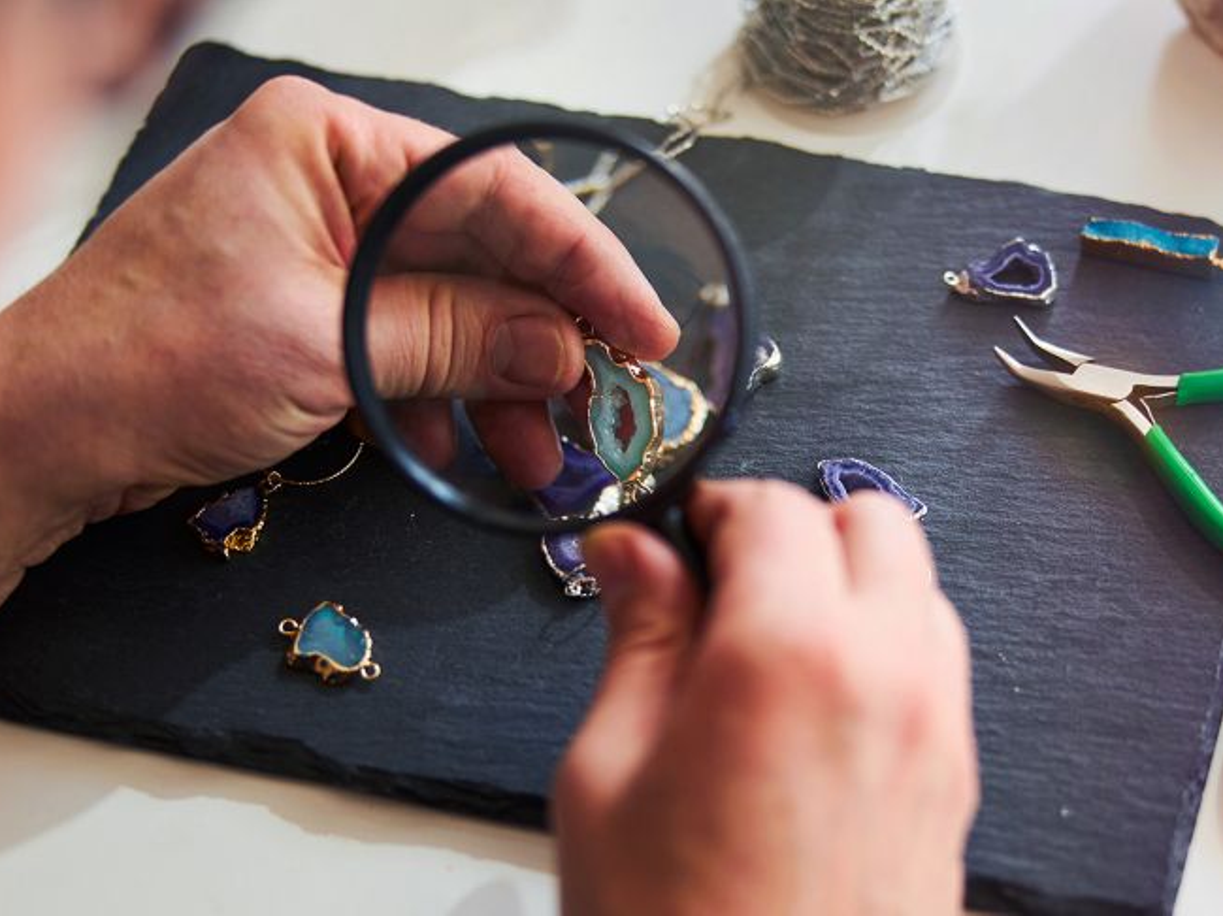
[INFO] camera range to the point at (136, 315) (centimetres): 46.4
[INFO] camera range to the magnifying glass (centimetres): 49.5
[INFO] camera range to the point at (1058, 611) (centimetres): 47.8
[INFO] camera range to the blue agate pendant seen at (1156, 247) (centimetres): 53.8
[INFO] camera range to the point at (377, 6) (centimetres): 64.3
